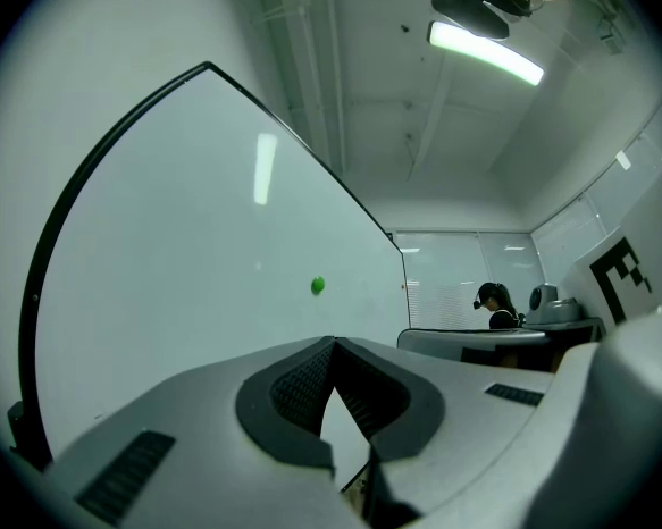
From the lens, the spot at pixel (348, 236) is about 484 mm away.
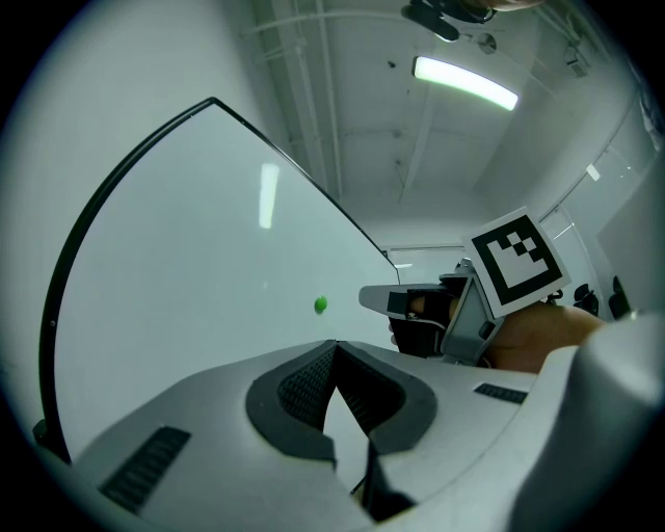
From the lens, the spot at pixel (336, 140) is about 1683 mm away.
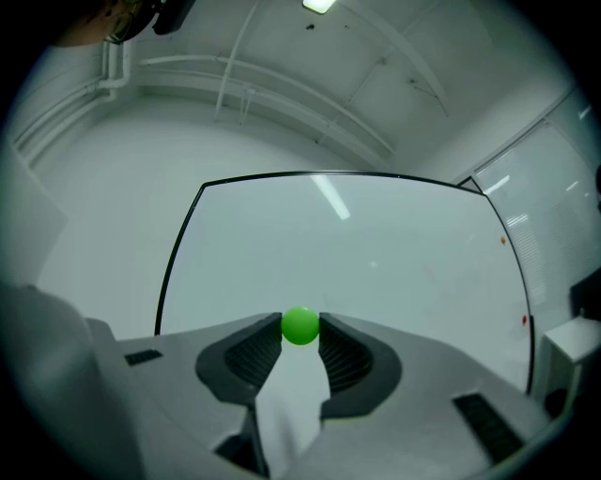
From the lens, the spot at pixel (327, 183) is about 366 mm away.
